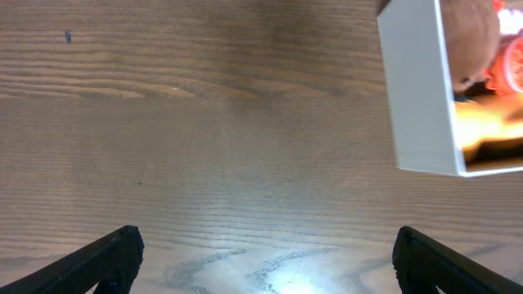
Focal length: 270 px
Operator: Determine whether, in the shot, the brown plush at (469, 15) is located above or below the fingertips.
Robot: above
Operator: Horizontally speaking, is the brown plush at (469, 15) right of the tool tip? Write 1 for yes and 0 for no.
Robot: 1
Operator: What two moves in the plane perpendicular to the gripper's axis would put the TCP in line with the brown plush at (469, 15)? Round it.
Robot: 19 cm right, then 7 cm up
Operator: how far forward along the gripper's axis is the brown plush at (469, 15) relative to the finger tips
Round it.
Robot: 20 cm
